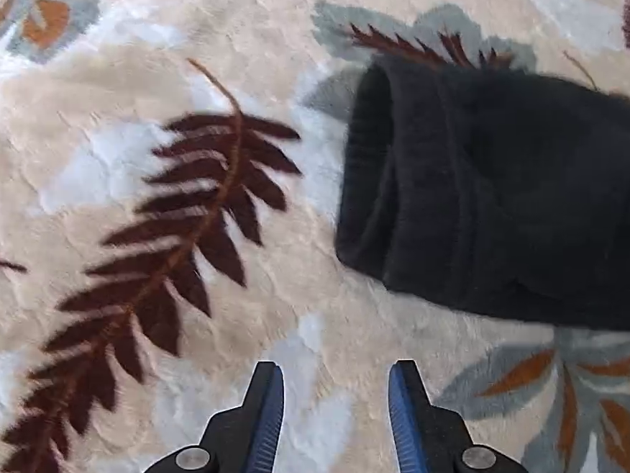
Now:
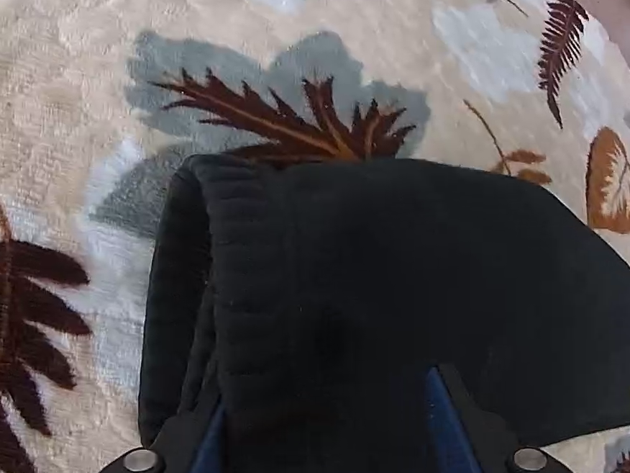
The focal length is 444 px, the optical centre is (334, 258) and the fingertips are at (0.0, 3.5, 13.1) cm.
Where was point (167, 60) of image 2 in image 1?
[339, 18]
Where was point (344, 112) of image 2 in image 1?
[472, 55]
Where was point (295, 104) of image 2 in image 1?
[435, 48]
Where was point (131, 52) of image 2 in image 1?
[312, 12]
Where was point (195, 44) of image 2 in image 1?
[357, 9]
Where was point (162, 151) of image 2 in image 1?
[346, 70]
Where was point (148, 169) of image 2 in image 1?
[337, 80]
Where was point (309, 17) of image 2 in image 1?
out of view
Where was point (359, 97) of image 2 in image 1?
[481, 46]
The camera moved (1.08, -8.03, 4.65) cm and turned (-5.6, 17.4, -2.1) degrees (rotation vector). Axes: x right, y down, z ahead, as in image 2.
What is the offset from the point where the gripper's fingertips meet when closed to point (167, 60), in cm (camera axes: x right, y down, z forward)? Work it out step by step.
In image 1: (339, 18)
Lens distortion: too large to triangulate
Depth: about 16.0 cm
Right of the camera: about -6.9 cm
Down from the camera: about -8.1 cm
From the fingertips = (right, down, depth) - fingertips = (-6.9, -8.1, 16.0) - (0.0, 3.5, 13.1) = (-6.9, -11.6, 2.9) cm
Is that point where the fingertips would close? no
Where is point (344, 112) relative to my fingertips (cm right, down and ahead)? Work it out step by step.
In image 1: (472, 55)
Lens distortion: too large to triangulate
Depth: about 20.1 cm
Right of the camera: about 0.5 cm
Down from the camera: about -6.9 cm
From the fingertips = (right, down, depth) - fingertips = (0.5, -6.9, 20.1) - (0.0, 3.5, 13.1) = (0.5, -10.4, 7.0) cm
Is that point where the fingertips would close? no
